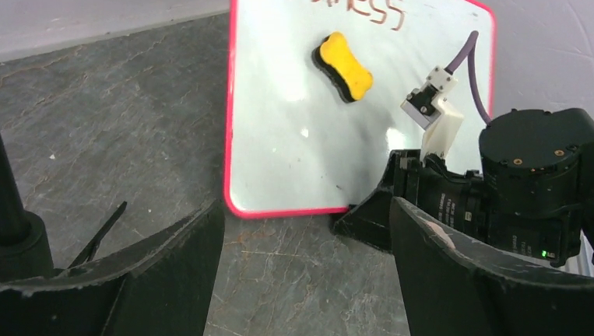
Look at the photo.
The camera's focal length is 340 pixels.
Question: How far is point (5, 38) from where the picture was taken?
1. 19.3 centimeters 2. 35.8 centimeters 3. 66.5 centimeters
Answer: 2. 35.8 centimeters

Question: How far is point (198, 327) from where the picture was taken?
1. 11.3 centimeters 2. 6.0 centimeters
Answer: 1. 11.3 centimeters

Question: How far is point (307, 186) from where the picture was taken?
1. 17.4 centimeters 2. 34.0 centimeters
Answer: 2. 34.0 centimeters

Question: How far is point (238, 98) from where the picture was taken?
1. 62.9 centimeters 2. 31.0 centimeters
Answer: 2. 31.0 centimeters

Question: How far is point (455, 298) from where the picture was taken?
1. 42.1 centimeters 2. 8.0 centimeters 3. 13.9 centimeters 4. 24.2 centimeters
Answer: 2. 8.0 centimeters

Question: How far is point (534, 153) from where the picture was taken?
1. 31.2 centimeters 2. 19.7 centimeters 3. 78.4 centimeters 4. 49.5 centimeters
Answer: 2. 19.7 centimeters

